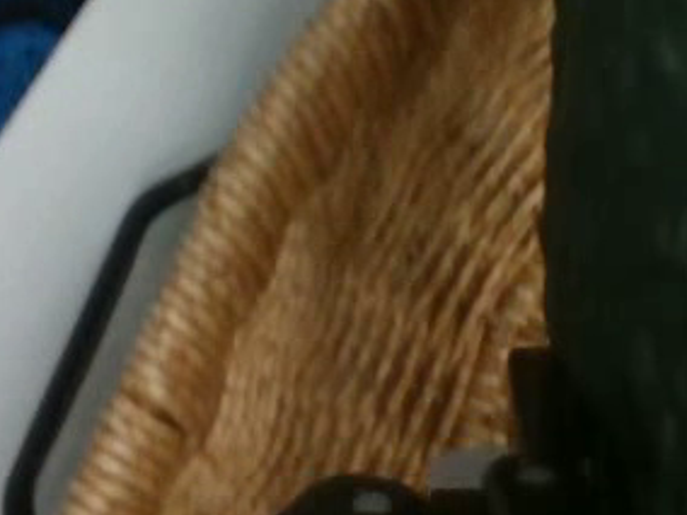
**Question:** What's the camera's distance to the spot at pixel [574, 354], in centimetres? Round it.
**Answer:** 16 cm

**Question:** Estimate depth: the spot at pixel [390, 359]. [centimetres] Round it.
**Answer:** 25 cm

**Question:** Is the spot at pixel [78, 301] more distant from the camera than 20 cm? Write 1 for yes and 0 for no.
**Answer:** 1

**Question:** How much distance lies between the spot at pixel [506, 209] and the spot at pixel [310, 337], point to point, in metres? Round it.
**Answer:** 0.04 m

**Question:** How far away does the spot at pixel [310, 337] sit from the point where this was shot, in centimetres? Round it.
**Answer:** 24 cm

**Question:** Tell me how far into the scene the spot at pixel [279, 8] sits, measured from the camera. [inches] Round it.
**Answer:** 12 in

